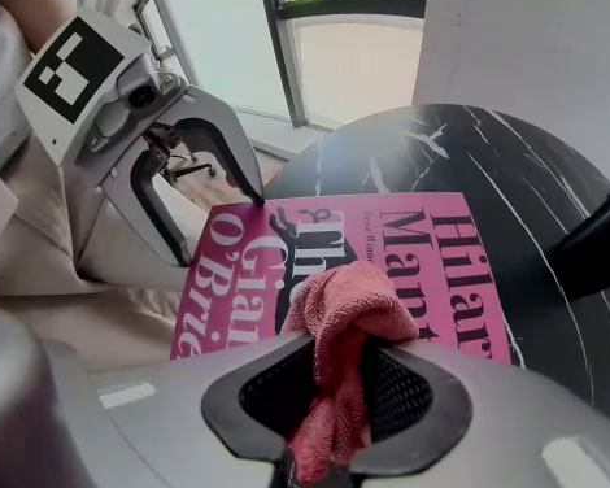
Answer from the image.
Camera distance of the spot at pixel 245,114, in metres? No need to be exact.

1.75 m

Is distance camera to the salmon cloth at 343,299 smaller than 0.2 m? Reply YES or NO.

YES

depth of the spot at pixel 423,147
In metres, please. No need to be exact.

0.22 m

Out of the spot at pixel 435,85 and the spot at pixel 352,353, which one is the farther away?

the spot at pixel 435,85

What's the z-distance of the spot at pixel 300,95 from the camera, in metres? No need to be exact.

1.21 m

